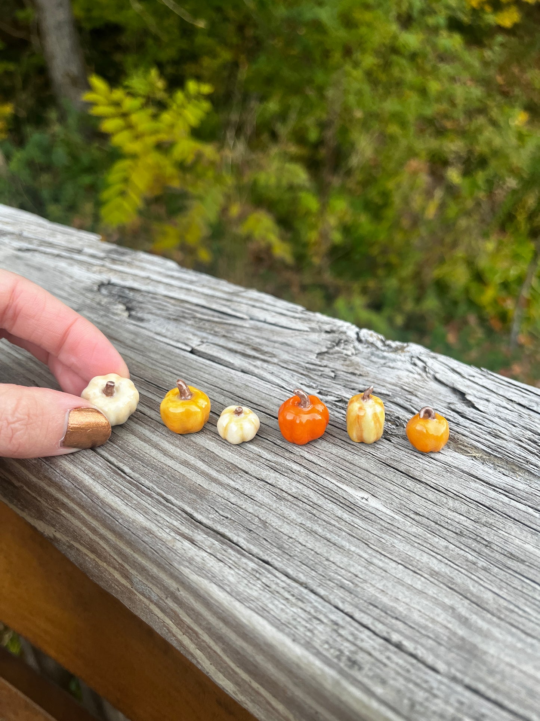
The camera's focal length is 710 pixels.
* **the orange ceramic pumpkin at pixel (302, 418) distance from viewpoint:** 0.199 m
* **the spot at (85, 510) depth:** 0.184 m
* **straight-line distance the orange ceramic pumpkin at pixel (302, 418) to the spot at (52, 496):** 0.071 m
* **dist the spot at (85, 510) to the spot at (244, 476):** 0.042 m
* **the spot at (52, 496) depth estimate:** 0.191 m
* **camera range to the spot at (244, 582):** 0.164 m
